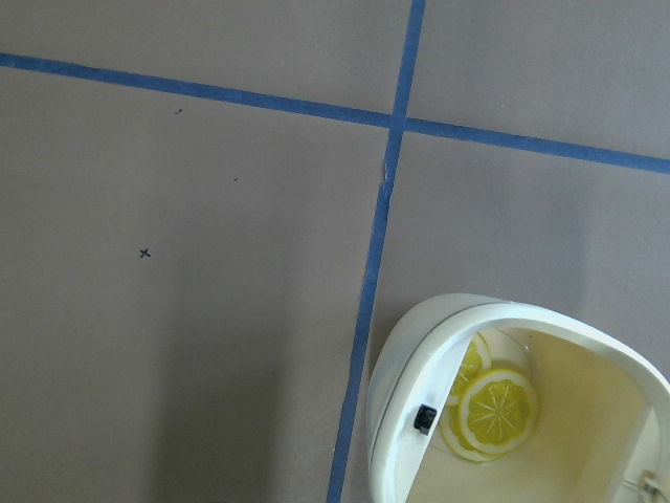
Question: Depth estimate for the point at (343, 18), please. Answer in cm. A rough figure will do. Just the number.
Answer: 35

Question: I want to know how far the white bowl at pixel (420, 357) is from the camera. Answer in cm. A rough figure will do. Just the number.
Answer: 22

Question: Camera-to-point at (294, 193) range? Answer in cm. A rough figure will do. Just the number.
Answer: 35

